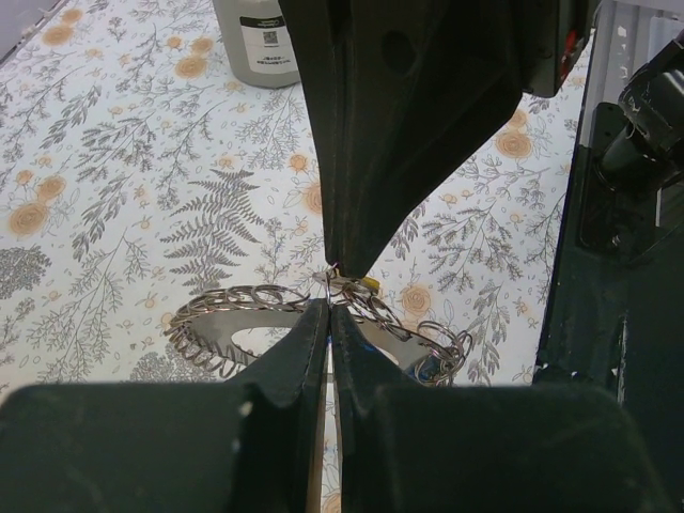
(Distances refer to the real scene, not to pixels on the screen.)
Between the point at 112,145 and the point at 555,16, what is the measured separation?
494 mm

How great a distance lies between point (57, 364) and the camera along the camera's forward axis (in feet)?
1.217

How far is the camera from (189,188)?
1.474 feet

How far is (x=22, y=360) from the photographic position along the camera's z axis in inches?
14.69

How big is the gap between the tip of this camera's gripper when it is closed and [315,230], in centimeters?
28.0

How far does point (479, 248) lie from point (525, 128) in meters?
0.171

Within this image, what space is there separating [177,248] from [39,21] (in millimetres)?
449

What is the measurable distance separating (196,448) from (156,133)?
52.0cm

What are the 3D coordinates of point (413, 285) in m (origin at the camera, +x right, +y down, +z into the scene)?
(0.075, 0.024, 0.397)

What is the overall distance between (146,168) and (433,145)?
0.413 meters

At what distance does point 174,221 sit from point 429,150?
1.175 ft

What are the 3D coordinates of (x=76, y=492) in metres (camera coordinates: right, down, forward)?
(-0.018, 0.016, 0.029)

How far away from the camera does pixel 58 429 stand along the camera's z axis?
31mm

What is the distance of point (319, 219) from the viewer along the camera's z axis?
16.94 inches

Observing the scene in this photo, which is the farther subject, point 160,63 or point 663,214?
point 160,63

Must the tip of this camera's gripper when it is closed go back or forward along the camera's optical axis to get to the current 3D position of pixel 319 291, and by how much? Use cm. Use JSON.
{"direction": "forward", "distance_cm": 24.7}

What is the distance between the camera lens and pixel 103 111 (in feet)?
1.639

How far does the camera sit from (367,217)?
0.414 ft

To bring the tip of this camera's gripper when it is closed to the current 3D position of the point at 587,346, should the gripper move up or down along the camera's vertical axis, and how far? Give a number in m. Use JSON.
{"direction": "down", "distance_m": 0.059}

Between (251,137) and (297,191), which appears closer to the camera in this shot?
(297,191)

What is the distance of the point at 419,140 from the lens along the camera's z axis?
11.8cm

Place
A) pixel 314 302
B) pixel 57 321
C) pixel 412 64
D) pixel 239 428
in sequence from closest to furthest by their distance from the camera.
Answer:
pixel 239 428
pixel 412 64
pixel 314 302
pixel 57 321

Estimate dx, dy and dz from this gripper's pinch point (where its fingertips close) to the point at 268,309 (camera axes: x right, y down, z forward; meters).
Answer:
(-0.025, 0.002, 0.019)

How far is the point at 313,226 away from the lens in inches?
16.79

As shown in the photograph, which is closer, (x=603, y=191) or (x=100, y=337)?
(x=100, y=337)

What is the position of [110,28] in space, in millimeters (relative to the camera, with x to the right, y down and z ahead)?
(-304, -317, 565)

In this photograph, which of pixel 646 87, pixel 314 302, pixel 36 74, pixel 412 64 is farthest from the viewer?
pixel 36 74
